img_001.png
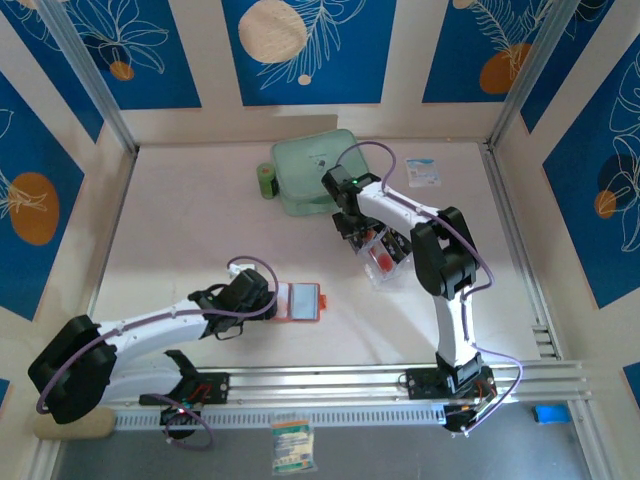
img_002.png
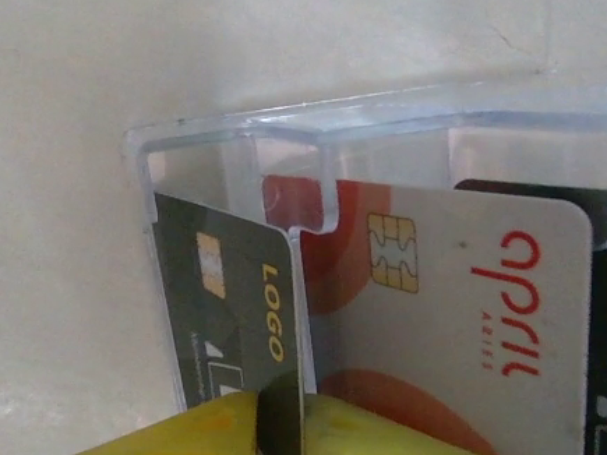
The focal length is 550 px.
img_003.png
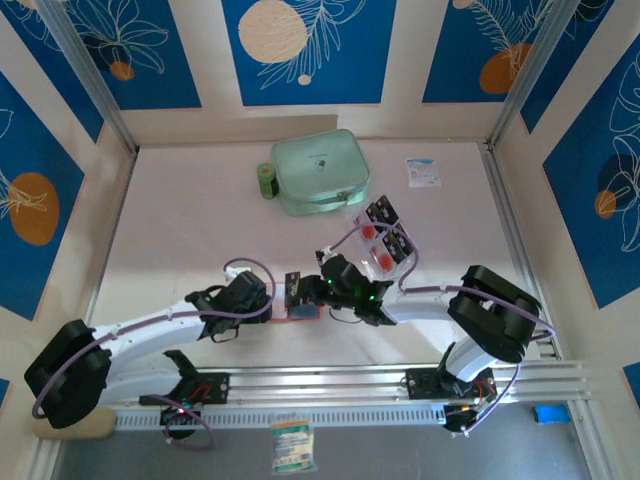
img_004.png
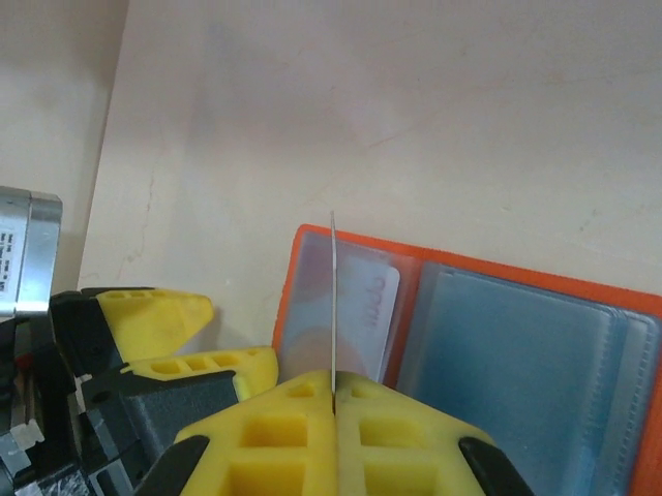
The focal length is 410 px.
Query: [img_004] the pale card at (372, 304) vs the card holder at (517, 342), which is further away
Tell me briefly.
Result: Looks like the pale card.
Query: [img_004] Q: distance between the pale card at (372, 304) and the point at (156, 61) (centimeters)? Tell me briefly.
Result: Around 37.7 cm, point to point.
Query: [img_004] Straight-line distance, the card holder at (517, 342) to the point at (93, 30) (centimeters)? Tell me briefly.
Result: Best guess: 63.2 cm.
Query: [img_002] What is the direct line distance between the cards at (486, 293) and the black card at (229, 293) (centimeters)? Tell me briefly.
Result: Just about 4.1 cm.
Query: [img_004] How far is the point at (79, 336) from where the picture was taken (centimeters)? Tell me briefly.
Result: 20.8 cm, roughly.
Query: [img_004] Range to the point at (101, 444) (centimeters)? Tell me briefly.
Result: Maybe 12.8 cm.
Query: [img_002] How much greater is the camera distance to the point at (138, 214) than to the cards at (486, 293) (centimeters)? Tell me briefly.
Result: Around 4.8 cm, I think.
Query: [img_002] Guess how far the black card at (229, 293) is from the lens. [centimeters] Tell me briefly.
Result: Estimated at 9.1 cm.
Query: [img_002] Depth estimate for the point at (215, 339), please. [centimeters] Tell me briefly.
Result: Roughly 9.8 cm.
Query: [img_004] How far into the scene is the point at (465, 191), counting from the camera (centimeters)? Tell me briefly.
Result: Its depth is about 14.6 cm.
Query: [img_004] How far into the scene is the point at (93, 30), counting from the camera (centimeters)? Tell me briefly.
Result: It's roughly 52.8 cm from the lens.
